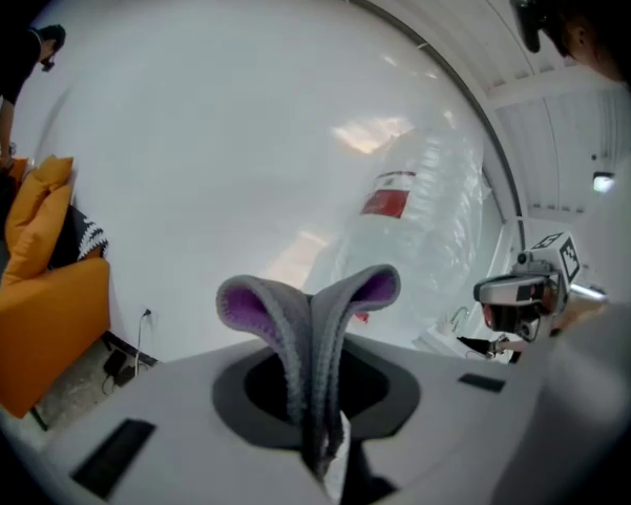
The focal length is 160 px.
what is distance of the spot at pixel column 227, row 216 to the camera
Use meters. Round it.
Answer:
0.51 meters or so.
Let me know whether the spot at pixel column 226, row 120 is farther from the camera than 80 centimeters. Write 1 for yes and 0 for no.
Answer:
0
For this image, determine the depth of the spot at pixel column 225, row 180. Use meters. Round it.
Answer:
Somewhere near 0.49 meters.
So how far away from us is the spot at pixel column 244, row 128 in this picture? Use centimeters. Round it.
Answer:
The spot at pixel column 244, row 128 sits about 46 centimeters away.
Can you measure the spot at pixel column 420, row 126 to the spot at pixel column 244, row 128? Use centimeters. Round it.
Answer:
Estimated: 90 centimeters.
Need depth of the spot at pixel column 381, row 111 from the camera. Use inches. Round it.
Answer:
Looks like 23 inches.
